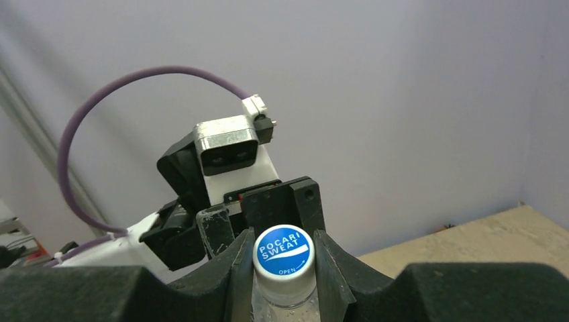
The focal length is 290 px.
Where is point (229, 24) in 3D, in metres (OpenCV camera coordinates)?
(-0.113, -0.264, 0.546)

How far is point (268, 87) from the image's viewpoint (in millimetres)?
604

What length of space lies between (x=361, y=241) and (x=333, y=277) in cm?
76.7

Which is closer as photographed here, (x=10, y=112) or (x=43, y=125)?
(x=10, y=112)

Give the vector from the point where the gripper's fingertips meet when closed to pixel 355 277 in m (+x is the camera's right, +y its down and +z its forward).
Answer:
(0.020, -0.006, -0.069)

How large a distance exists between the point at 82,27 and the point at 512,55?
2.834 ft

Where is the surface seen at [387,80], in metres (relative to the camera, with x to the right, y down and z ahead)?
(0.210, -0.180, 0.623)

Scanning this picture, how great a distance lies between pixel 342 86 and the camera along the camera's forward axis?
0.619 meters

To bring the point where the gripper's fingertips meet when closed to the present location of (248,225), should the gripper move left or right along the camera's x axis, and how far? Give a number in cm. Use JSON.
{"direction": "left", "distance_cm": 3.0}

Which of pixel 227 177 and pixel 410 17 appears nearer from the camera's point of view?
pixel 227 177

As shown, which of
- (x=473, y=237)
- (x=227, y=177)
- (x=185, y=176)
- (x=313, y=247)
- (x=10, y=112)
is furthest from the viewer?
(x=473, y=237)

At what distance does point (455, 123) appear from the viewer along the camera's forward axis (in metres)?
0.680

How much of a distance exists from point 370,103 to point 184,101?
39.5 cm

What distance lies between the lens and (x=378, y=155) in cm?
69.6

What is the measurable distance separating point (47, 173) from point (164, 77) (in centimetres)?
34.5

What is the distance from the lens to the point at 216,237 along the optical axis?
0.210 m

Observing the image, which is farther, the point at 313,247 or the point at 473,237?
the point at 473,237

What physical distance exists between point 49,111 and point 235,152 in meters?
0.576

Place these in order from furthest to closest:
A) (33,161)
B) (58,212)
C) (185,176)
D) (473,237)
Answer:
1. (473,237)
2. (58,212)
3. (33,161)
4. (185,176)

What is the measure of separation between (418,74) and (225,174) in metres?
0.550

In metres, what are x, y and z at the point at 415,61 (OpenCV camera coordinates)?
(0.266, -0.217, 0.611)

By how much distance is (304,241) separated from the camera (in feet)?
0.432

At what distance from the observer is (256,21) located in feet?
1.802

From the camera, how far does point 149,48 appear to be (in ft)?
1.797

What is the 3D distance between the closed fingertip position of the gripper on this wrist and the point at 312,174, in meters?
0.556

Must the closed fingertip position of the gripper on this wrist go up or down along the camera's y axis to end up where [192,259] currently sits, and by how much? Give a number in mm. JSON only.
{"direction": "down", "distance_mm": 69}

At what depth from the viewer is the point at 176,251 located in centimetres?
31.2
